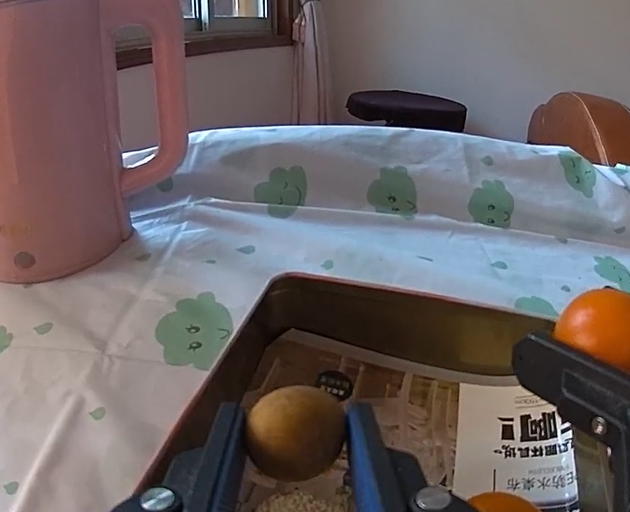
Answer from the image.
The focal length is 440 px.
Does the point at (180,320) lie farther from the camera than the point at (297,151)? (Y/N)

N

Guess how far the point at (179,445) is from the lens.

Close to 0.126 meters.

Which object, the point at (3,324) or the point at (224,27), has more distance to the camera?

I'd go with the point at (224,27).

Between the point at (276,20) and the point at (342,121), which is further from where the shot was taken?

That would be the point at (342,121).

